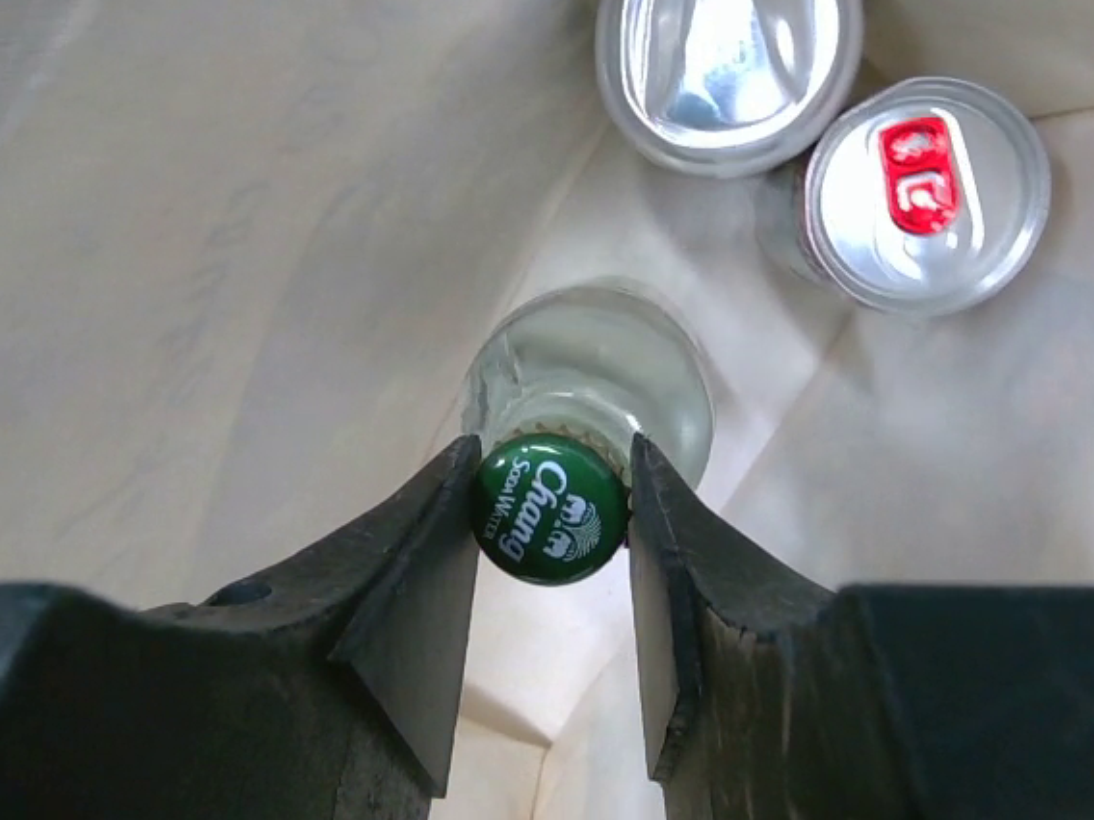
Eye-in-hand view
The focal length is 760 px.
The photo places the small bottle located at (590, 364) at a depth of 17 centimetres.
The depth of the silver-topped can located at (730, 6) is 15 centimetres.
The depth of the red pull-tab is 17 centimetres.
